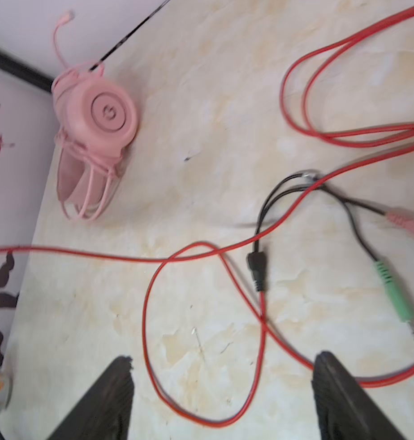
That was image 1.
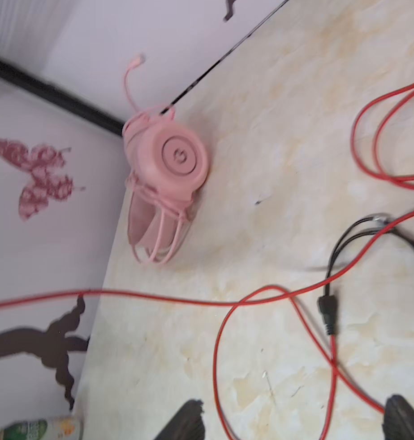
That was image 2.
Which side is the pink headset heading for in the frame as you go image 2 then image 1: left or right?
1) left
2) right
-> 1
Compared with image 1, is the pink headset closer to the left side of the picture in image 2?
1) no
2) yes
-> 1
